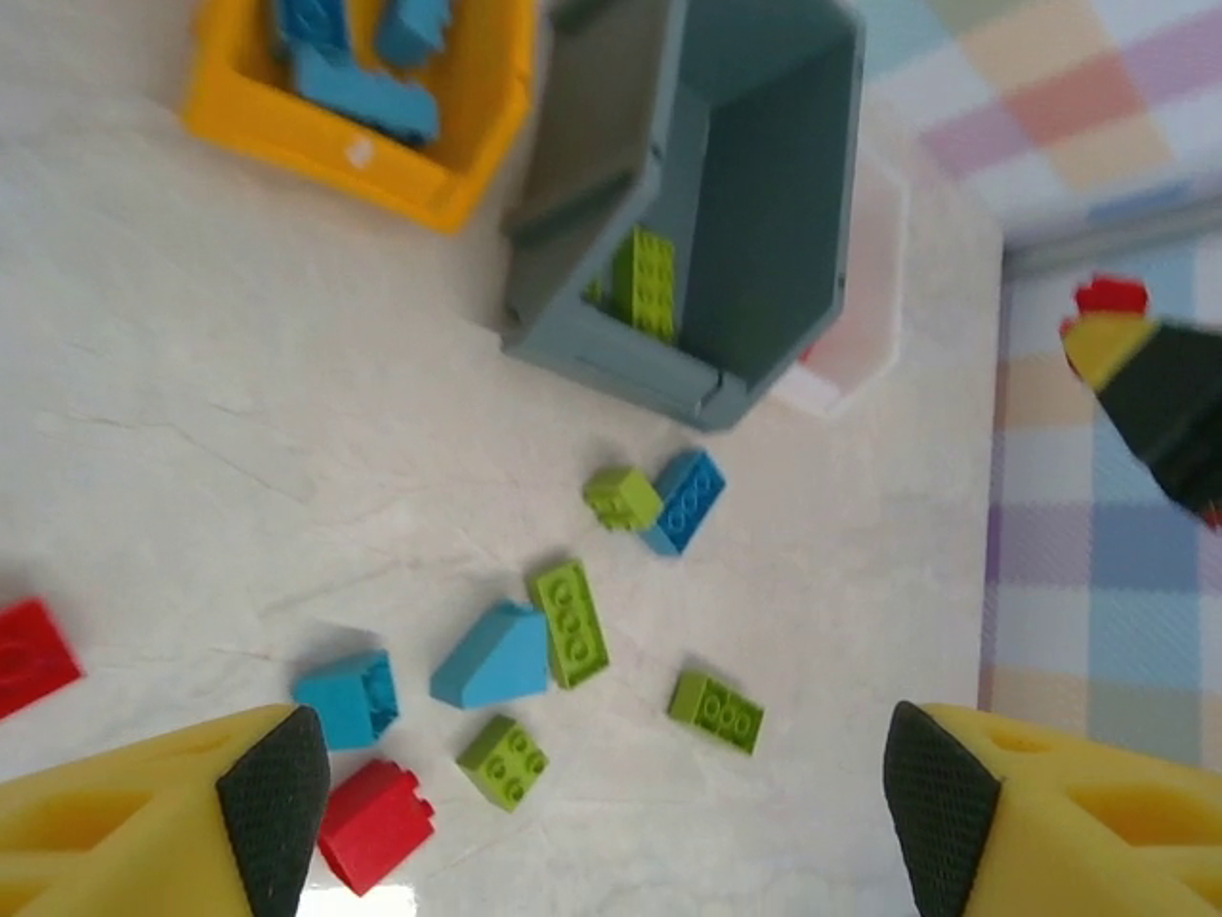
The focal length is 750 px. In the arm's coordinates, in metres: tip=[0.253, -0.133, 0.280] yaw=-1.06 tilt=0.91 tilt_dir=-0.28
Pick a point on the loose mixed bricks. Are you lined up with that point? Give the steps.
Loose mixed bricks: at (571, 621)
Where the gripper would land if lowered straight down: (146, 624)
Offset right in the picture: about 0.201 m
Offset up in the picture: about -0.009 m
Picture right, in the arm's axes = (cos(yaw), sin(yaw)) = (cos(-1.06), sin(-1.06)) = (0.489, -0.872)
Picture up, in the arm's axes = (-sin(yaw), cos(yaw)) = (0.872, 0.489)
Move = offset right * picture right + offset up * picture up = 0.201 * (0.489, -0.872) + (-0.009) * (0.872, 0.489) = (0.090, -0.180) m
Target = tip + move = (0.253, -0.133) + (0.090, -0.180) = (0.343, -0.313) m
Length of the move = sqrt(0.090^2 + (-0.180)^2) = 0.201 m
Lined up (within 0.02 m)? 0.201 >= 0.02, so no
